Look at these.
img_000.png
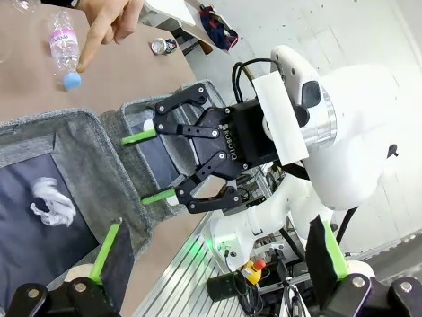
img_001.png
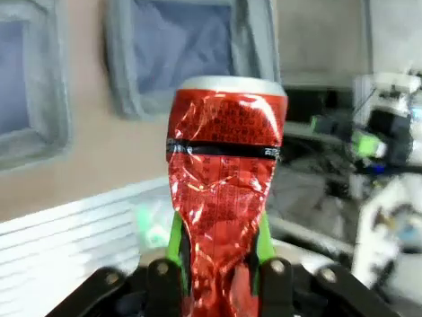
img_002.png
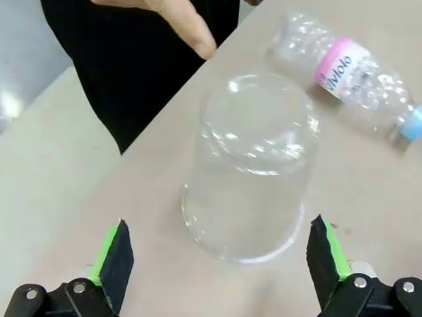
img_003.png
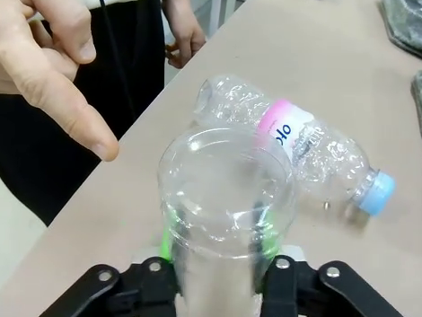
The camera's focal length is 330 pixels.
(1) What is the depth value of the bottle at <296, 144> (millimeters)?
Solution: 221 mm.
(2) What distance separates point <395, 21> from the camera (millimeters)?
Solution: 477 mm.
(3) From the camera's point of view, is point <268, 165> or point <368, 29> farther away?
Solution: Point <368, 29>.
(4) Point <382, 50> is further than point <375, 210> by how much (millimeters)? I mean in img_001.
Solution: 1307 mm.
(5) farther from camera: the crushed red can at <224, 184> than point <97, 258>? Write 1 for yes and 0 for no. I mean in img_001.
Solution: 0
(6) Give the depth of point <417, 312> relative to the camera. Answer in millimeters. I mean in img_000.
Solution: 76 mm.
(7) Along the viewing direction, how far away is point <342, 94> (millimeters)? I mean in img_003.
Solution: 345 mm.
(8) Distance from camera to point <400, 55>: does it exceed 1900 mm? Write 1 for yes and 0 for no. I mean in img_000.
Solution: 1
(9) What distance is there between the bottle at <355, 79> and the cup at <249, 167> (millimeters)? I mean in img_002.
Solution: 170 mm.
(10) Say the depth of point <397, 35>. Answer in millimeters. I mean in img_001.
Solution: 2713 mm.
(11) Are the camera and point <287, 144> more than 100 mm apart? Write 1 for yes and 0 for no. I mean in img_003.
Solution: 1
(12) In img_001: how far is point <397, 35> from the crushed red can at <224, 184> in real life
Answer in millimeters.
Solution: 3410 mm.
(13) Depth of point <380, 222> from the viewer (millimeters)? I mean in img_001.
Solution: 1633 mm.
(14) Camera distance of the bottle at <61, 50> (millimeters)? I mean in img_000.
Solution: 525 mm.
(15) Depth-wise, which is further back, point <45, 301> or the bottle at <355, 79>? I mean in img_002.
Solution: The bottle at <355, 79>.
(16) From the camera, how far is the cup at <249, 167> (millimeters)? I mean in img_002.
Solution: 144 mm.
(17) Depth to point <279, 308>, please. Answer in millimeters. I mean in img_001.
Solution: 91 mm.
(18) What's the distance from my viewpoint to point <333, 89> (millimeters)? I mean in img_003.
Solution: 350 mm.
